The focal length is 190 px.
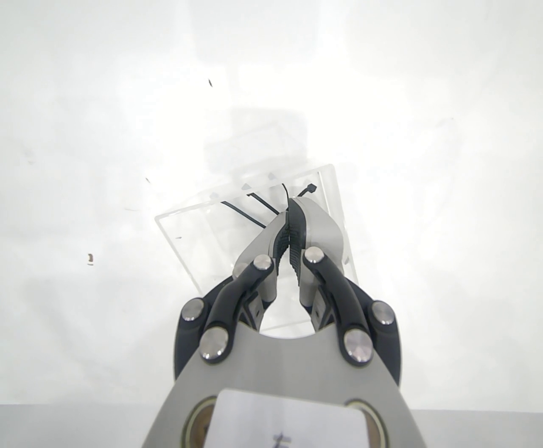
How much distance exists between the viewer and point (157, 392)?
227 millimetres

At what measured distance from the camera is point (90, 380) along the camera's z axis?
217 mm

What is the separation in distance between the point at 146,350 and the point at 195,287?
4.19 inches

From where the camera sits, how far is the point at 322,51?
10.3 cm

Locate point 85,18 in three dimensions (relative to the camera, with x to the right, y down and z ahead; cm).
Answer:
(-10.6, -10.1, 9.8)

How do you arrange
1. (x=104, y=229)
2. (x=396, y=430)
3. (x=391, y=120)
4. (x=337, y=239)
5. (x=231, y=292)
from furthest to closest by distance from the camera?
1. (x=104, y=229)
2. (x=391, y=120)
3. (x=337, y=239)
4. (x=231, y=292)
5. (x=396, y=430)

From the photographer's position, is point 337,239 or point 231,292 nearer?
point 231,292

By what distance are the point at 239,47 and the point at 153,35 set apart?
0.150 feet

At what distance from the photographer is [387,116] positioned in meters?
0.115

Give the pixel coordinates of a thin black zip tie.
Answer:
[264,203]

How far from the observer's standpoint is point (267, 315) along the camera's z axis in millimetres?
179

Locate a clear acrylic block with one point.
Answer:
[198,238]

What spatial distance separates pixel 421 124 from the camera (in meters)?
0.117

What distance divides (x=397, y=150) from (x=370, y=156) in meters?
0.017

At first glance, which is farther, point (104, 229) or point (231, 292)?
point (104, 229)

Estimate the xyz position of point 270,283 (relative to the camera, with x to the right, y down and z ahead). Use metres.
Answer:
(-0.008, 0.032, 0.082)

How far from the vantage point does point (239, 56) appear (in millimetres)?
104

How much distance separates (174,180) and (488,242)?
0.788 ft

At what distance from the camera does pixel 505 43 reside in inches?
3.99
